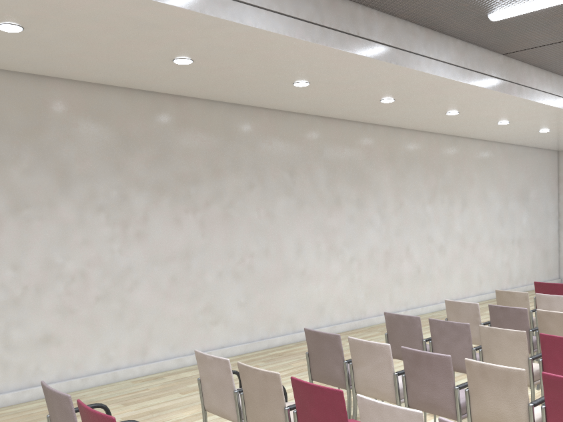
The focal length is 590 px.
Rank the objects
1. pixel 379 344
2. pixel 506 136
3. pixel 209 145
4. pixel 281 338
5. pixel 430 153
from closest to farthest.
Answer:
1. pixel 379 344
2. pixel 209 145
3. pixel 281 338
4. pixel 430 153
5. pixel 506 136

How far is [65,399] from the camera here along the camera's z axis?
354cm

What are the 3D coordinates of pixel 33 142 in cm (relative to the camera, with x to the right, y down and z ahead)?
(-268, -74, 635)

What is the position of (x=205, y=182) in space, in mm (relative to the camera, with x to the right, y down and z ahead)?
(-1024, -384, 7913)

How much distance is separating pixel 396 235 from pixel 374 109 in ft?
9.46

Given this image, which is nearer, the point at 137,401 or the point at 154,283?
the point at 137,401

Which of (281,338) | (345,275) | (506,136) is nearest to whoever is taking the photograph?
(281,338)

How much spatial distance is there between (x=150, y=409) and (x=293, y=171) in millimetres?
4342

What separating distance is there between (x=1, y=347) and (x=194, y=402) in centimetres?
210

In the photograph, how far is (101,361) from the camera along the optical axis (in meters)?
6.85

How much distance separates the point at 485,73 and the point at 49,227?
5.57 metres

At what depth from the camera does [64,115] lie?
660cm

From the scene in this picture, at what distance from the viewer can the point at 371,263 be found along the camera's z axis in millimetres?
10327

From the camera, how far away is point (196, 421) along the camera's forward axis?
5578 millimetres

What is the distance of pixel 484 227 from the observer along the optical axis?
13068 millimetres

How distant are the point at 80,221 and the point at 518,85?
6000mm

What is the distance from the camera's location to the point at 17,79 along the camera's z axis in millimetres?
6253

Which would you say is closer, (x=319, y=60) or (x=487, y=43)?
(x=319, y=60)

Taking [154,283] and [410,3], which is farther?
[154,283]

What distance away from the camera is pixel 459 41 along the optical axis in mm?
7119

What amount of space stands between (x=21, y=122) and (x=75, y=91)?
733mm

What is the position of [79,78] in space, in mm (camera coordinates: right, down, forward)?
(-2242, -1474, 6558)

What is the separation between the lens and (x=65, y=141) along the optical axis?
260 inches
